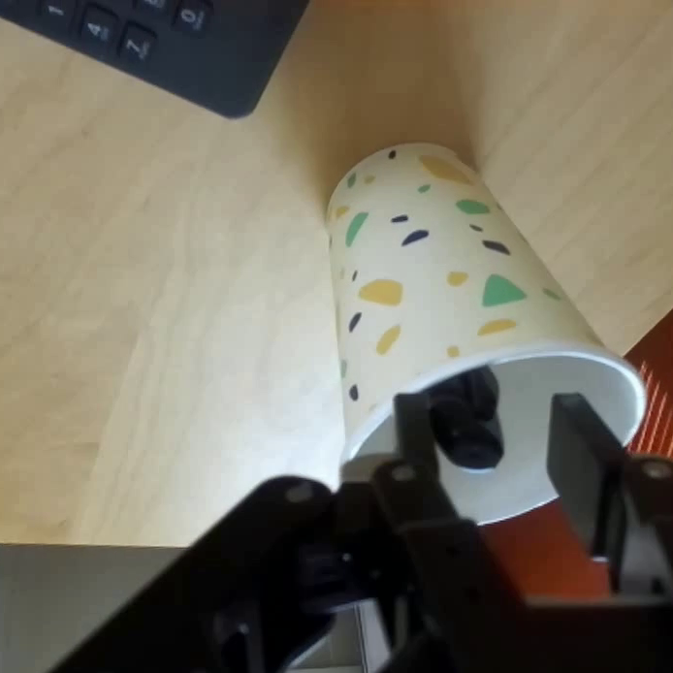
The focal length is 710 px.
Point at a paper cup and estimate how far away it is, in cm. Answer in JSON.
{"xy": [453, 304], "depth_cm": 18.2}
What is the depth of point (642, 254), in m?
0.313
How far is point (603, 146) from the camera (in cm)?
26.4
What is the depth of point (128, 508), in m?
0.378
